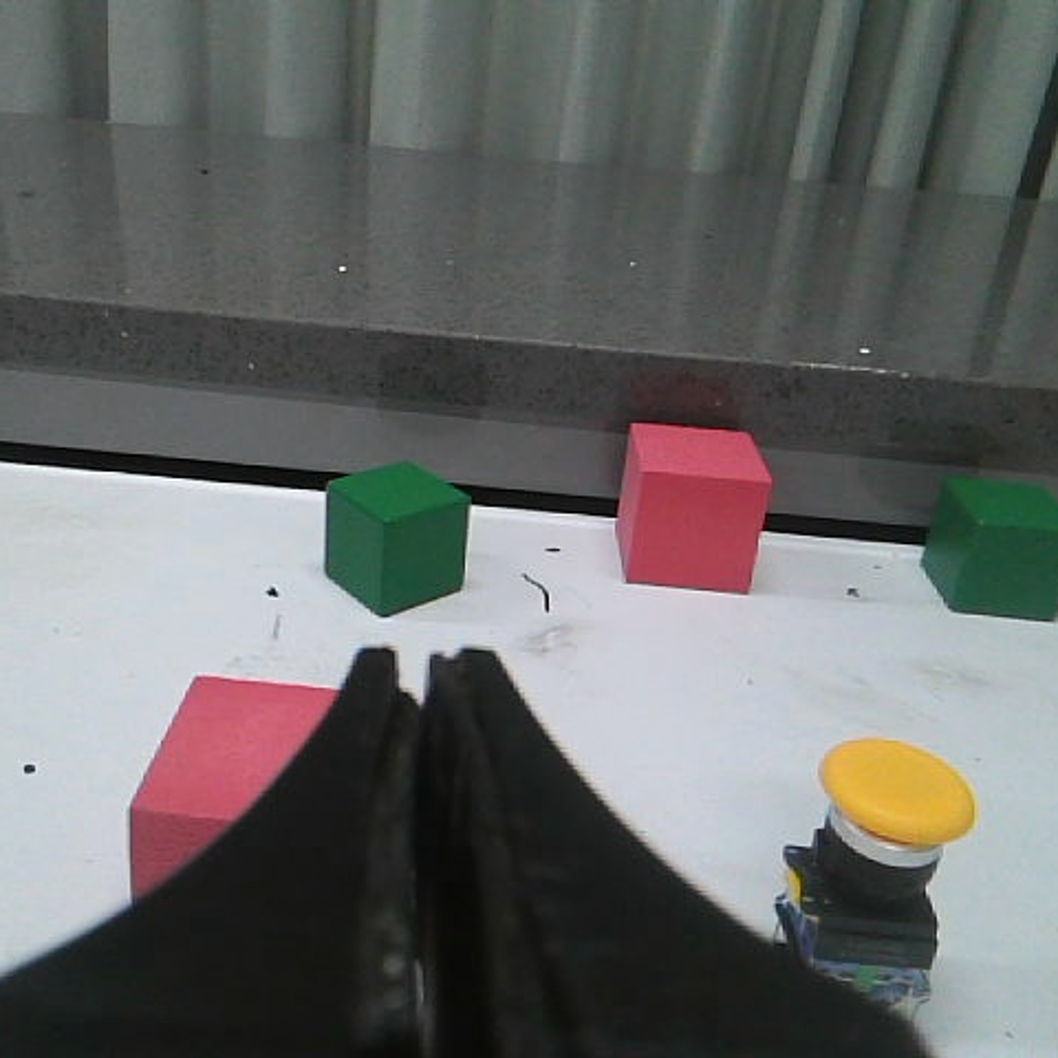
In the camera's image, would moving the pink cube seen at <693, 505> straight to the right head it toward the green cube seen at <395, 519>?
no
Keeping the small yellow-capped push button seen at <893, 787> visible while masking the green cube seen at <395, 519>, from which side of the image should a card slide in: left or right?
left
The pink cube seen at <693, 505> would fall on which page of a book spread, right or left, if the image is printed as-is?
right
